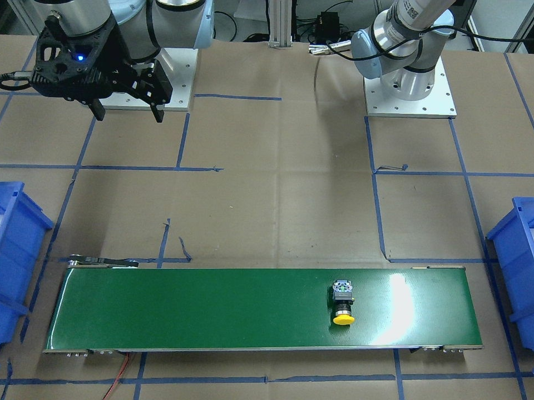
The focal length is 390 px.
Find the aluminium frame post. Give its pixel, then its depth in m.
(280, 11), 1.088 m
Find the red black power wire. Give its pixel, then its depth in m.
(123, 370), 0.727 m
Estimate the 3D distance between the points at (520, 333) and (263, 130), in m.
0.760
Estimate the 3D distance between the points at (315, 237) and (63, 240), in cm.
55.9
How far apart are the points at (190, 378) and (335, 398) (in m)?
0.275
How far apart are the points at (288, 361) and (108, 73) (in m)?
0.579
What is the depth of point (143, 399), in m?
0.709
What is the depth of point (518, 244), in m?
0.801
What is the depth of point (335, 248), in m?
0.873
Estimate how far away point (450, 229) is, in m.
0.916
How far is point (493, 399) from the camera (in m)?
0.739
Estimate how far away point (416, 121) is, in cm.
108.6
